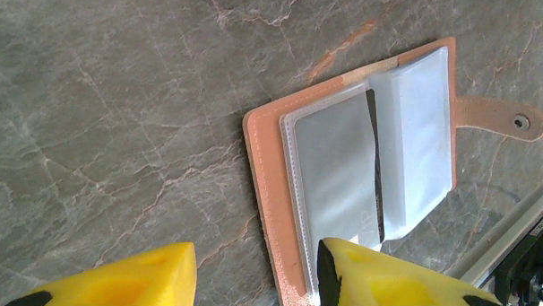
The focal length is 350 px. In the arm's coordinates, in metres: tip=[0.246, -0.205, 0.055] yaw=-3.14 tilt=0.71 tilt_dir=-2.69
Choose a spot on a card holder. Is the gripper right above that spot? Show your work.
Card holder: at (364, 170)
Where the gripper would land: (182, 207)
Gap right in the image ≈ 0.088 m
Gap up in the image ≈ 0.000 m
Image right, in the arm's axes = (cos(yaw), sin(yaw)) = (cos(-3.14), sin(-3.14)) = (-1.000, -0.002)
Image up, in the arm's axes = (-sin(yaw), cos(yaw)) = (0.002, -1.000)
Move = gap right × image right + gap up × image up = 0.088 × (-1.000, -0.002) + 0.000 × (0.002, -1.000) = (-0.088, 0.000) m
New position = tip + move = (0.246, -0.205) + (-0.088, 0.000) = (0.158, -0.205) m
Length of the move = √((-0.088)² + 0.000²) = 0.088 m
Lined up (within 0.02 m)? 0.088 ≥ 0.02, so no
